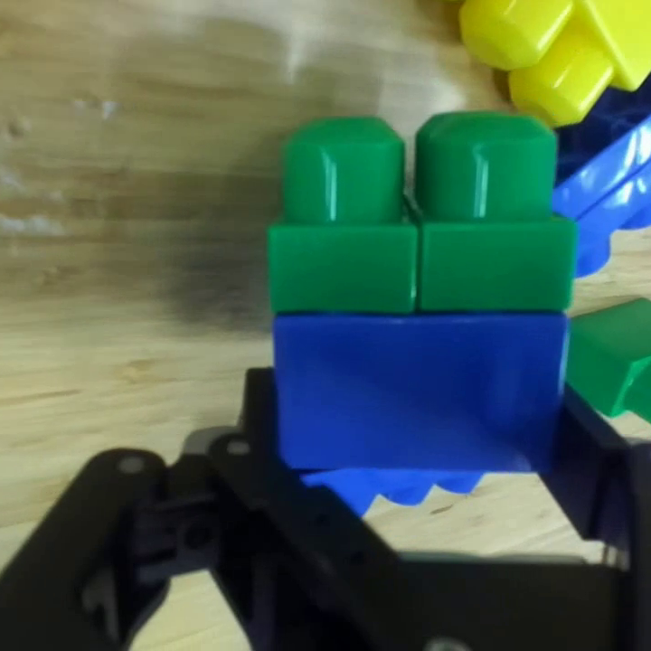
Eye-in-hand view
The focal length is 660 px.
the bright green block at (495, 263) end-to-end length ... 3.2 centimetres
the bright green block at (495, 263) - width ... 1.9 centimetres
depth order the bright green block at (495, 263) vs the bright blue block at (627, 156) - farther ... the bright blue block
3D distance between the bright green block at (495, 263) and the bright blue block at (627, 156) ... 9.3 centimetres
